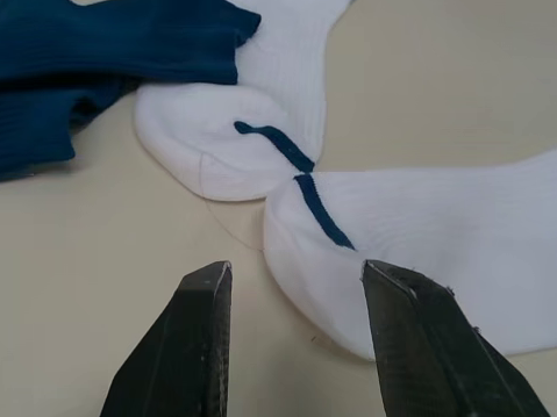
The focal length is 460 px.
The spot at x=397, y=181 is how far from the camera?
Answer:
The image puts the spot at x=397, y=181 at a depth of 18.8 cm.
I wonder if the spot at x=179, y=27 is further away from the camera than the spot at x=141, y=349.
Answer:
Yes.
What is the depth separation between the spot at x=129, y=364 and the spot at x=142, y=63, the farther of the two?
Answer:
The distance from the camera to the spot at x=142, y=63 exceeds that to the spot at x=129, y=364 by 13.1 cm.
Does the spot at x=255, y=93 appear deeper in the image than the spot at x=400, y=404?
Answer:
Yes.
how far is it the spot at x=255, y=93 to the spot at x=397, y=181
Answer:
The spot at x=397, y=181 lies at a distance from the spot at x=255, y=93 of about 7.1 cm.
I want to know how far the spot at x=141, y=349 is from the spot at x=142, y=63.
Answer:
Measured point to point, the spot at x=141, y=349 and the spot at x=142, y=63 are 15.7 cm apart.
